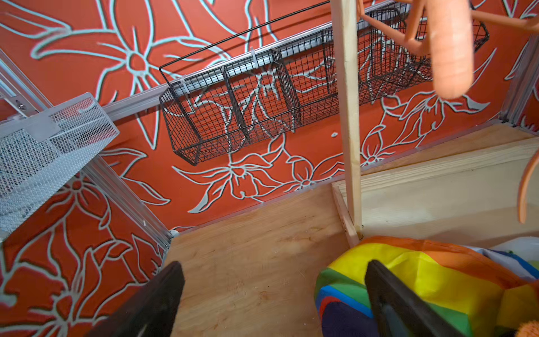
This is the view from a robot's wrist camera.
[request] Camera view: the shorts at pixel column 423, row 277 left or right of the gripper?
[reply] Right.
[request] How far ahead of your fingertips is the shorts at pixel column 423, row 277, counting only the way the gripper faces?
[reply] 88 mm.
